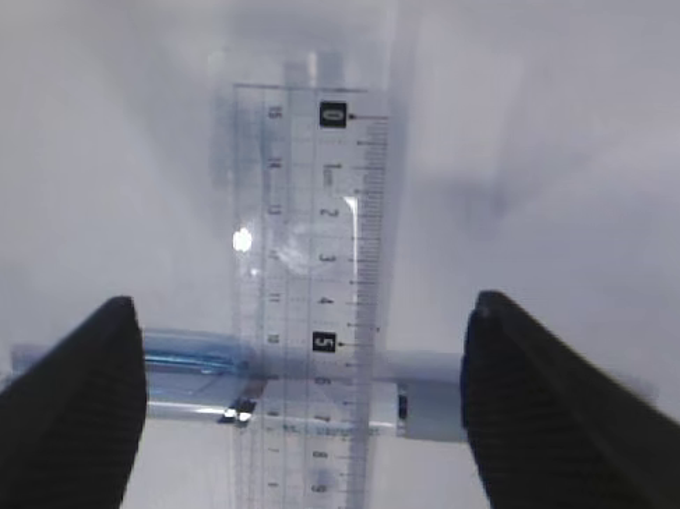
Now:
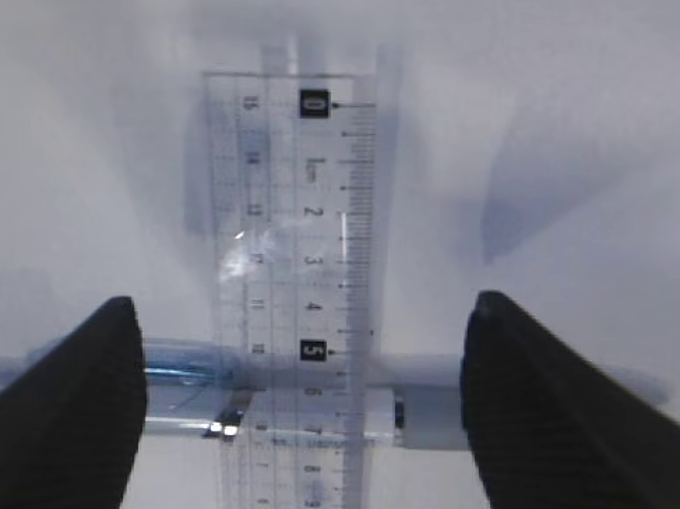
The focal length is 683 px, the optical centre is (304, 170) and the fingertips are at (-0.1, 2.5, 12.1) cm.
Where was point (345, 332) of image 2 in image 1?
[354, 326]
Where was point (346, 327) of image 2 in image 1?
[356, 321]
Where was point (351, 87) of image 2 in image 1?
[366, 100]
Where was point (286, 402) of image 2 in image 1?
[298, 390]
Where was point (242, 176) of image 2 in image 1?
[264, 178]
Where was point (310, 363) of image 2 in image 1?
[321, 354]
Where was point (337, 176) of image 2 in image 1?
[351, 181]
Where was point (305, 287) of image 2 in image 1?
[318, 282]
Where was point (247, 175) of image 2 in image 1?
[269, 177]
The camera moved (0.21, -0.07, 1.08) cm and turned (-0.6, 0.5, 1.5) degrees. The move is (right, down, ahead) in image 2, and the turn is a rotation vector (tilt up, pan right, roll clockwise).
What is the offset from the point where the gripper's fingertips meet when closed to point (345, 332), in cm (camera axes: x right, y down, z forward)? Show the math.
In image 1: (354, 326)
Lens distortion: small
Without the rotation = (354, 326) rotated by (0.6, -0.5, -1.5) degrees = (352, 317)
Parallax in y = 317 - 332 = -15 px
Pixels from centre = 317 - 170 = 147 px
Depth = (focal length · move down - pixels from centre · move ahead) / parallax = (683 · (-0.07) - 147 · 1.08) / (-15) = (-47.81 - 158.76) / (-15) = -206.57 / (-15) = 13.8 cm
Right of the camera = (x - centre x) · depth / focal length = (345 - 304) · 13.8 / 683 = 0.8 cm
Down from the camera = (y - centre y) · depth / focal length = (332 - 170) · 13.8 / 683 = 3.3 cm
From the fingertips = (right, down, depth) - fingertips = (0.8, 3.3, 13.8) - (-0.1, 2.5, 12.1) = (0.9, 0.8, 1.7) cm
Between the fingers? maybe
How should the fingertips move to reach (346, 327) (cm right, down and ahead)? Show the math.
In image 1: (356, 321)
Lens distortion: small
Without the rotation = (356, 321) rotated by (0.6, -0.5, -1.5) degrees = (354, 312)
Parallax in y = 312 - 327 = -15 px
Pixels from centre = 312 - 170 = 142 px
Depth = (focal length · move down - pixels from centre · move ahead) / parallax = (683 · (-0.07) - 142 · 1.08) / (-15) = (-47.81 - 153.36) / (-15) = -201.17 / (-15) = 13.4 cm
Right of the camera = (x - centre x) · depth / focal length = (346 - 304) · 13.4 / 683 = 0.8 cm
Down from the camera = (y - centre y) · depth / focal length = (327 - 170) · 13.4 / 683 = 3.1 cm
From the fingertips = (right, down, depth) - fingertips = (0.8, 3.1, 13.4) - (-0.1, 2.5, 12.1) = (0.9, 0.6, 1.3) cm
Between the fingers? maybe
